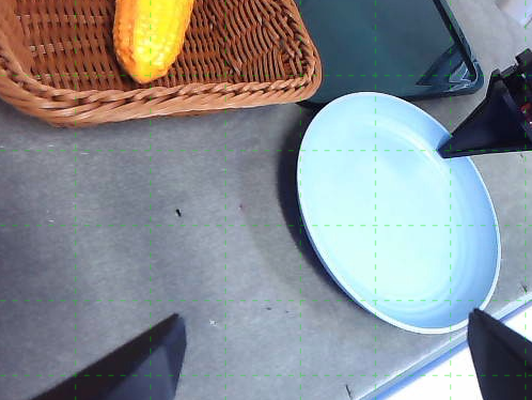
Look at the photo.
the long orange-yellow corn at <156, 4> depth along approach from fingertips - 21 centimeters
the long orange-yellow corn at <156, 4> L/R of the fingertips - left
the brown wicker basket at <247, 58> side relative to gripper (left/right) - left
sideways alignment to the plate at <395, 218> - 5 centimeters to the right
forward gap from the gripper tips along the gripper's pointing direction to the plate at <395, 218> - 27 centimeters
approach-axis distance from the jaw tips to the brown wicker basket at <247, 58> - 27 centimeters
